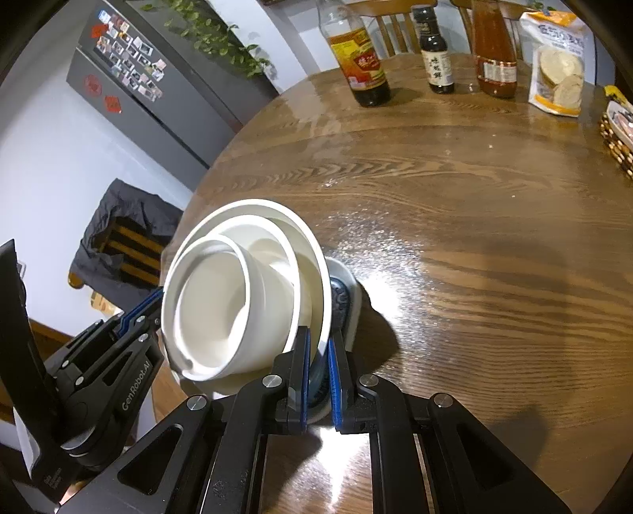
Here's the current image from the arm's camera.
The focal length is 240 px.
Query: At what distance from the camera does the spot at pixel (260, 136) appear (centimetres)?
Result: Approx. 43.8cm
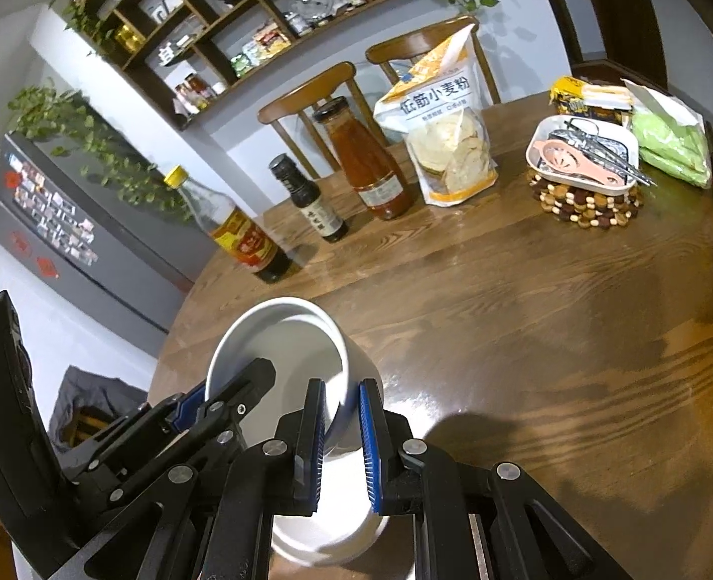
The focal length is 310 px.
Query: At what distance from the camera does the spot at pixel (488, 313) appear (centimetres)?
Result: Approx. 29.1cm
